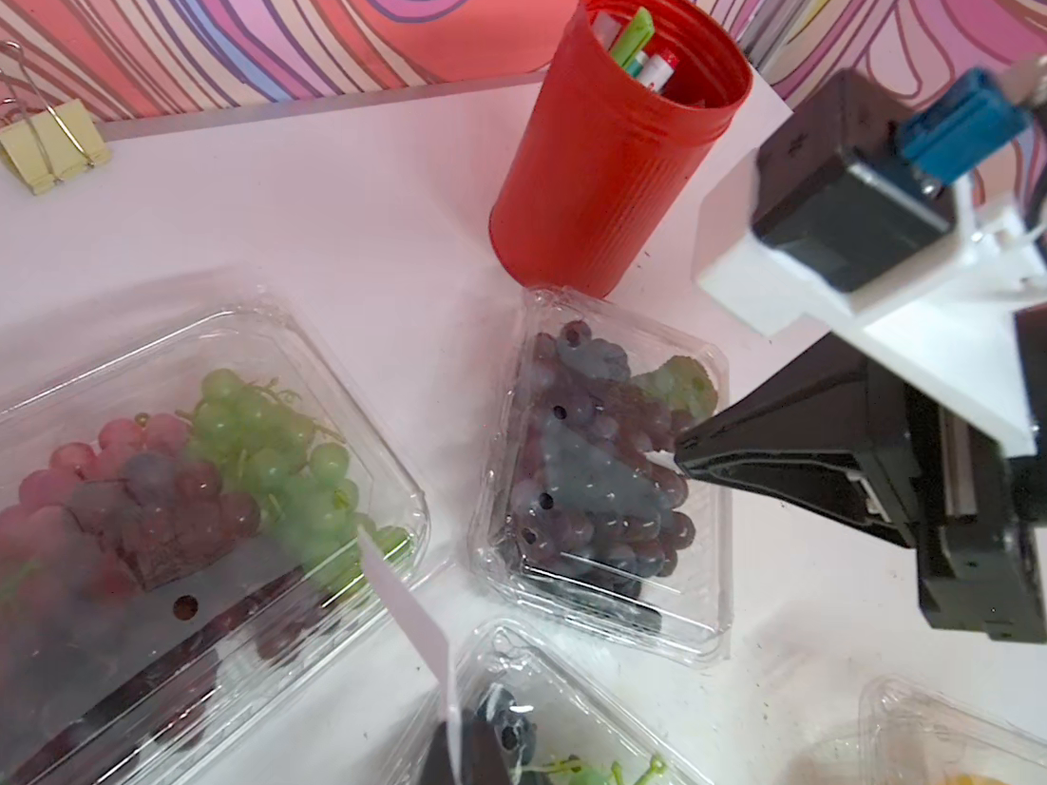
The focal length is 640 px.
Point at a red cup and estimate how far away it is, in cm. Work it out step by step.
Location: (618, 142)
Opposite edges: (534, 106), (685, 182)
Apparent size = sqrt((685 - 534)^2 + (182 - 106)^2) = 169 px
True size ≈ 9.8 cm
Distance = focal length * true size / apparent size = 640 * 9.8 / 169 = 37.1 cm
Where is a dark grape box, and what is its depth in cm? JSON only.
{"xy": [599, 538], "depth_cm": 29.7}
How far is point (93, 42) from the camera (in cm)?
39.1
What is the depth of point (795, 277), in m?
0.150
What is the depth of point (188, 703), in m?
0.231
